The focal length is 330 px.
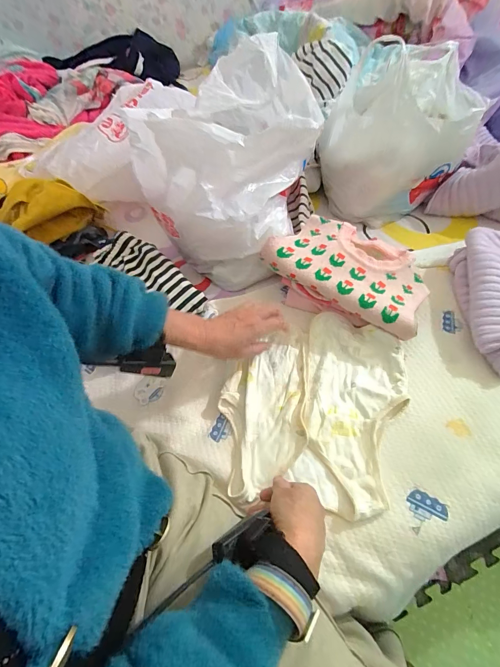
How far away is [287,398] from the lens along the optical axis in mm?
503

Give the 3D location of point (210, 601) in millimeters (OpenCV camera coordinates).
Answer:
(-30, 214, 269)

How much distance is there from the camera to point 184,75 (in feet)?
5.349

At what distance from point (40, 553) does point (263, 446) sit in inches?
12.79

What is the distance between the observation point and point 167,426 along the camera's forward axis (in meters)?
0.512

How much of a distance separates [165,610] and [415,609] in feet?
2.381

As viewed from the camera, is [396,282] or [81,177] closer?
[396,282]

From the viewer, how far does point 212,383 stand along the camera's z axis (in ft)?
1.795

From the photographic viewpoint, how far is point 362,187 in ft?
2.102

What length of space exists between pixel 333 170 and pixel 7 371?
0.679m

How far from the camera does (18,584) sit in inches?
6.57

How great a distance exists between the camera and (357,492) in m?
0.413

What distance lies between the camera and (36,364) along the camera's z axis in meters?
0.200

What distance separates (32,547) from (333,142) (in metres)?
0.721

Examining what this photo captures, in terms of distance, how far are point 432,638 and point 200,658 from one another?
0.732 metres

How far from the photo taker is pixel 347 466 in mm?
434

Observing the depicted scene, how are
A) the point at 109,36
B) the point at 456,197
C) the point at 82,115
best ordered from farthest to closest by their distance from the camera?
the point at 109,36
the point at 82,115
the point at 456,197

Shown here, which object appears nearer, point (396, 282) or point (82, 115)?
point (396, 282)

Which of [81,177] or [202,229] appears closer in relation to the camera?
[202,229]

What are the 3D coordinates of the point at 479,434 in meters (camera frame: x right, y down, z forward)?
(0.315, 0.138, 0.428)

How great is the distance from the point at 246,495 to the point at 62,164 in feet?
2.645

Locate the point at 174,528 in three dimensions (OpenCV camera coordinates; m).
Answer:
(-0.072, 0.191, 0.333)

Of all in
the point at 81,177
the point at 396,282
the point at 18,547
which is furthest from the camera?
the point at 81,177
